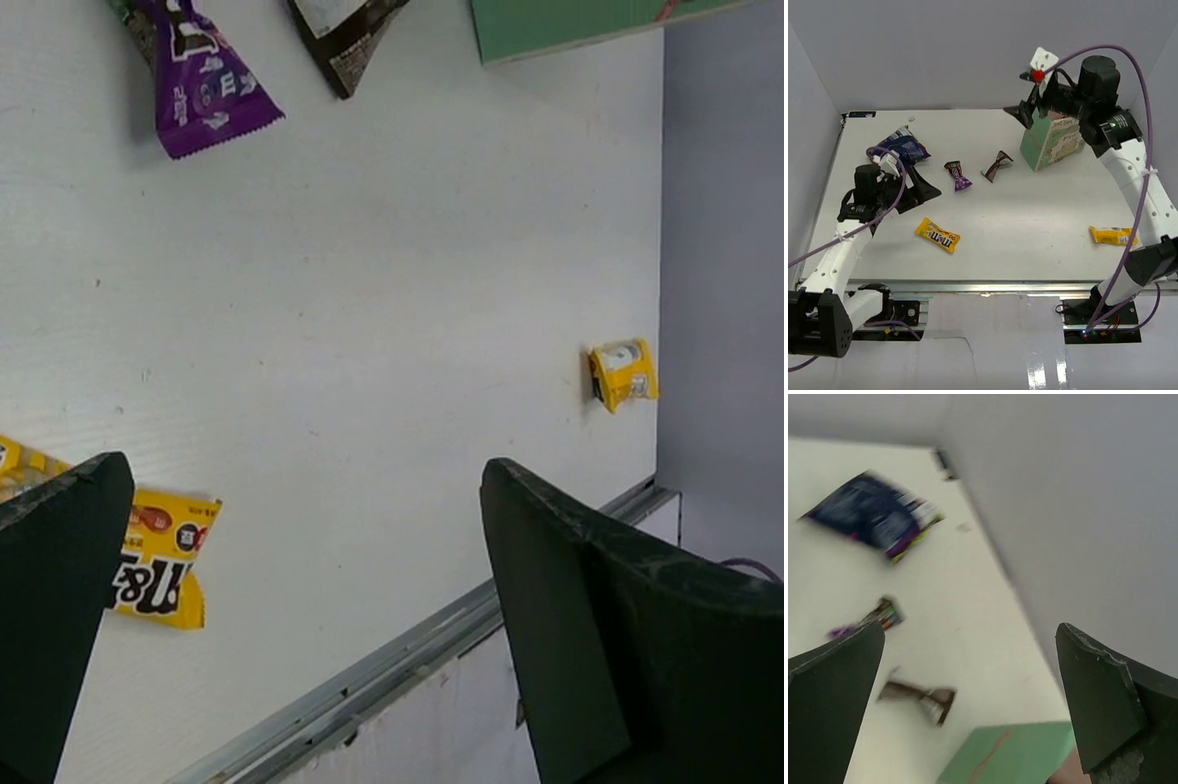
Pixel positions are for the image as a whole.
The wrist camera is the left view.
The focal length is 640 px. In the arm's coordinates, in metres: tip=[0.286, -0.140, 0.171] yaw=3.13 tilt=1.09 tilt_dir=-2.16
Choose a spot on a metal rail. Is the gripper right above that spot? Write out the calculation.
Metal rail: pixel (387, 670)
Spot straight below the gripper: (36, 428)
Gap right in the image ≈ 0.234 m
Gap up in the image ≈ -0.182 m
Image right, in the arm's axes = (cos(yaw), sin(yaw)) = (cos(3.13), sin(3.13)) = (-1.000, 0.012)
Image up, in the arm's axes = (-sin(yaw), cos(yaw)) = (-0.012, -1.000)
Move = gap right × image right + gap up × image up = 0.234 × (-1.000, 0.012) + (-0.182) × (-0.012, -1.000) = (-0.232, 0.185) m
Target = tip + move = (0.286, -0.140) + (-0.232, 0.185) = (0.054, 0.045) m
Distance to move = √((-0.232)² + 0.185²) = 0.297 m
Lined up (within 0.02 m)? 0.297 ≥ 0.02, so no
